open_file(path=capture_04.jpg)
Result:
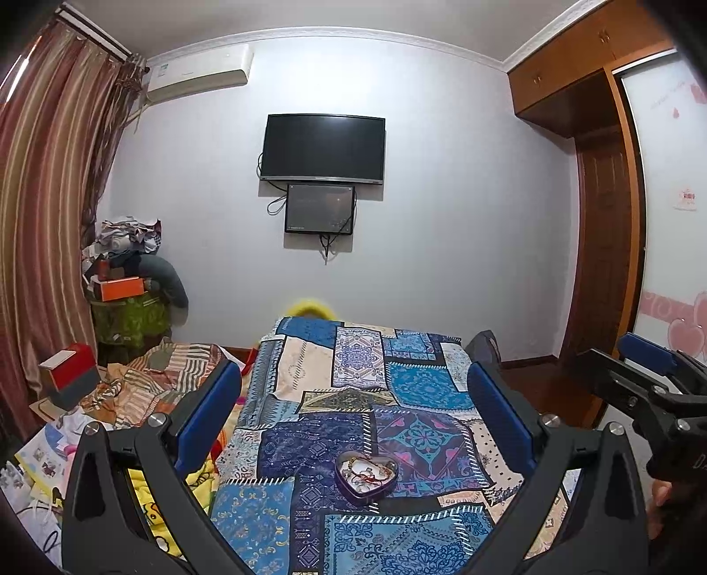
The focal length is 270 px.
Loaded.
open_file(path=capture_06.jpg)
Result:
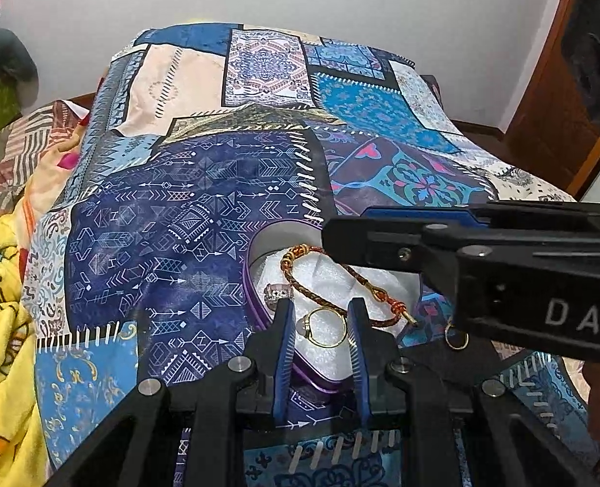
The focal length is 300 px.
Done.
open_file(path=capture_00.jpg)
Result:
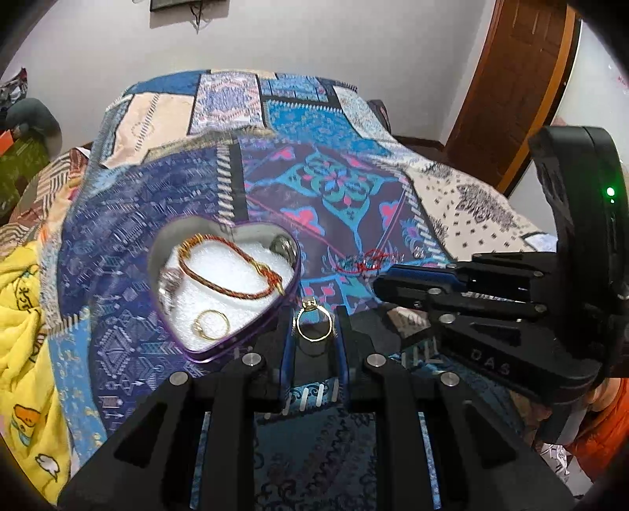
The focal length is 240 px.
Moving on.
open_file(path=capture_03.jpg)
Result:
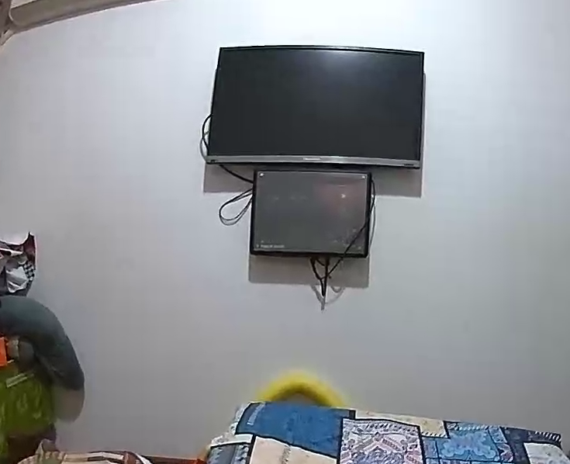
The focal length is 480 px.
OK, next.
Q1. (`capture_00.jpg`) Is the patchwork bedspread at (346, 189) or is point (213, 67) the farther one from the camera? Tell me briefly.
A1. It's point (213, 67).

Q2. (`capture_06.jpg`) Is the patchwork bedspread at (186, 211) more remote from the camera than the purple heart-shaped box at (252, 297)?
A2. yes

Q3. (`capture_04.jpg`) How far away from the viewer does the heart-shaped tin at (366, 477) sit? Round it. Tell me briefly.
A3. 34 cm, roughly.

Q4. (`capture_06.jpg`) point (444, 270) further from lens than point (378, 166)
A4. no

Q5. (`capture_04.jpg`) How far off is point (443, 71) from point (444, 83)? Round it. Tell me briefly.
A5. I'd say 11 cm.

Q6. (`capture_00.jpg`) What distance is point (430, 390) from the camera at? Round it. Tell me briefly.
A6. The camera is 6 cm from point (430, 390).

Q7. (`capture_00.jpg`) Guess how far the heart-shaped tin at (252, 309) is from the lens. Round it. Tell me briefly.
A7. That's 12 cm.

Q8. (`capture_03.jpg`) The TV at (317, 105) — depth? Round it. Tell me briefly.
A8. That's 161 cm.

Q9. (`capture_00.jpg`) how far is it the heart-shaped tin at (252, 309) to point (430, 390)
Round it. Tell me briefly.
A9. They're about 9 cm apart.

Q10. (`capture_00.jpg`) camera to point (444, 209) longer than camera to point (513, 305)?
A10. yes

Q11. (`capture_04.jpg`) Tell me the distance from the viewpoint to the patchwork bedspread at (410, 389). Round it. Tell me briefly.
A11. That's 77 cm.

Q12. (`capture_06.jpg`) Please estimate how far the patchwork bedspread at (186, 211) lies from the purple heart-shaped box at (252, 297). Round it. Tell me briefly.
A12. Around 9 cm, point to point.

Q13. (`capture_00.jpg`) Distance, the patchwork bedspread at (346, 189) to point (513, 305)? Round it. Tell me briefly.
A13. Roughly 18 cm in a straight line.

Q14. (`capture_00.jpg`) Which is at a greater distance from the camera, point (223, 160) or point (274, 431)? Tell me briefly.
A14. Point (223, 160) is further.

